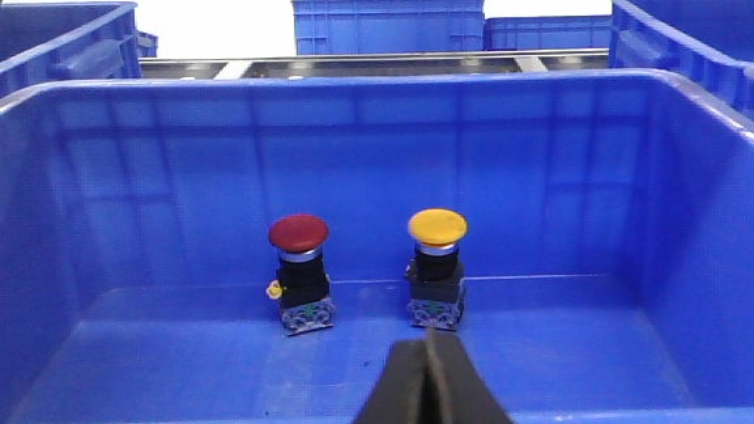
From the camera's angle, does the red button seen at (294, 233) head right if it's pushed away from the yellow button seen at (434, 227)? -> no
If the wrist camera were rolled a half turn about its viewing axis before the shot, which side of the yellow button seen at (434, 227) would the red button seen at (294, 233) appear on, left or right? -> right
